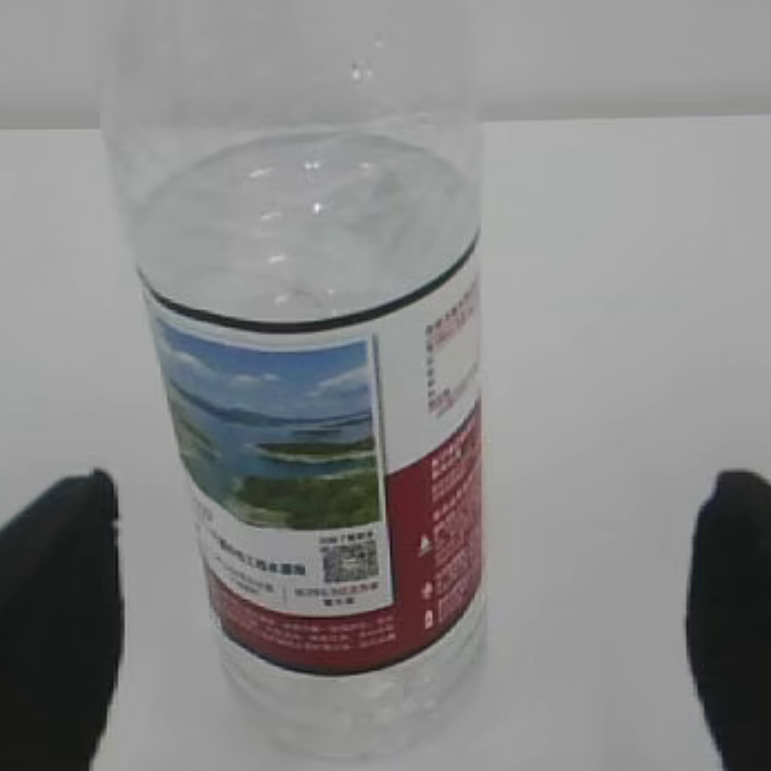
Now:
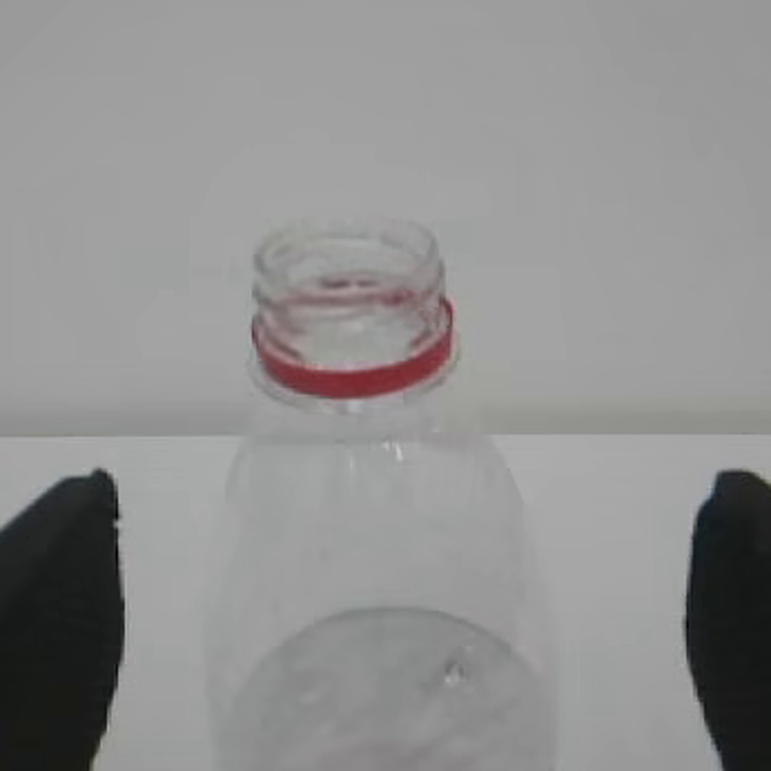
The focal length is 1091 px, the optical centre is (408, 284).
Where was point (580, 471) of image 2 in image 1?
[533, 150]
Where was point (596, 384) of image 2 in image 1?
[551, 66]
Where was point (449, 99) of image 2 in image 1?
out of view
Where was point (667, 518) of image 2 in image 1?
[619, 186]
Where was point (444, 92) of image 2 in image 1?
out of view
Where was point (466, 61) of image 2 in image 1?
out of view
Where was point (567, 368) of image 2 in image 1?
[521, 49]
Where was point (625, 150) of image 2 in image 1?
out of view
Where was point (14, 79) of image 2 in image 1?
out of view
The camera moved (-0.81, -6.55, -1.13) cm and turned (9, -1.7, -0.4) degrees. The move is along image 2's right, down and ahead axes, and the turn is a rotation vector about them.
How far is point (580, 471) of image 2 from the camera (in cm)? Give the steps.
Match in image 1: (533, 150)
Lens distortion: small
With the camera's turn undone = (533, 150) rotated by (-9, 1.7, 0.4) degrees = (565, 323)
Parallax in y = 323 − 471 = -148 px
Pixels from centre = 323 − 284 = 39 px
Depth = (focal length × move down − pixels from centre × move ahead) / parallax = (1091 × (-6.55) − 39 × (-1.13)) / (-148) = (-7146.05 − (-44.07)) / (-148) = -7101.98 / (-148) = 48.0 cm
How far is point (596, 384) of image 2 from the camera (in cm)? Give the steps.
Match in image 1: (551, 66)
Lens distortion: small
With the camera's turn undone = (551, 66) rotated by (-9, 1.7, 0.4) degrees = (582, 241)
Parallax in y = 241 − 384 = -143 px
Pixels from centre = 241 − 284 = -43 px
Depth = (focal length × move down − pixels from centre × move ahead) / parallax = (1091 × (-6.55) − (-43) × (-1.13)) / (-143) = (-7146.05 − 48.59) / (-143) = -7194.64 / (-143) = 50.3 cm
